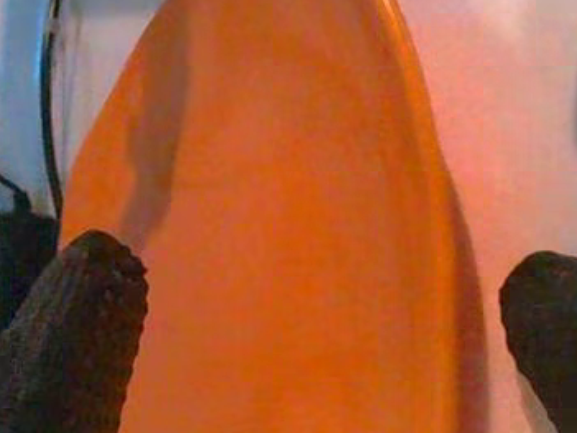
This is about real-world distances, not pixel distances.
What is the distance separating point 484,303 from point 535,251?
0.039ft

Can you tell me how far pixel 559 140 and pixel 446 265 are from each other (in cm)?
2.7

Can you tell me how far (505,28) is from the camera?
4.57 inches

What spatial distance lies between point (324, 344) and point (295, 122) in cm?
5.5

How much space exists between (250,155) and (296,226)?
33 mm

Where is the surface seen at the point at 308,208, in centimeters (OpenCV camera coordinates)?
(0.5, -0.2, 15.9)

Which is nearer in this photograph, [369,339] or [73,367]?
[73,367]

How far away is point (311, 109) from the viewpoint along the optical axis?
0.157 meters

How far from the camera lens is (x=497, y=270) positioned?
0.112 m

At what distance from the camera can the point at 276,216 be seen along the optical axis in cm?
17.2

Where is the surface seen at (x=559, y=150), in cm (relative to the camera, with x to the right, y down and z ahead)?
(4.3, -1.0, 10.6)

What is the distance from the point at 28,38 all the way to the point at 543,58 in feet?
1.132

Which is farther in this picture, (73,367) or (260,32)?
(260,32)

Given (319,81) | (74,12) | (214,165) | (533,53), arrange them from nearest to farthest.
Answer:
(533,53)
(319,81)
(214,165)
(74,12)

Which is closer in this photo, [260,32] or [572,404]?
[572,404]

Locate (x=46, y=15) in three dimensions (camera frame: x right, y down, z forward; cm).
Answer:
(-14.0, -11.5, 38.6)

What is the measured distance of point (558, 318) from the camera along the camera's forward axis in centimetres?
8.5

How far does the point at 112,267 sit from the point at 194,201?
127 millimetres

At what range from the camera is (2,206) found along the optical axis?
1.261 ft

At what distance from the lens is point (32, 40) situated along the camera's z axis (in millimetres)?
386

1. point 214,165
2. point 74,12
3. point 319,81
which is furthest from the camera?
point 74,12

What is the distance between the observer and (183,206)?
0.221 meters

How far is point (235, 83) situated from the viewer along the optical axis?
0.626 feet
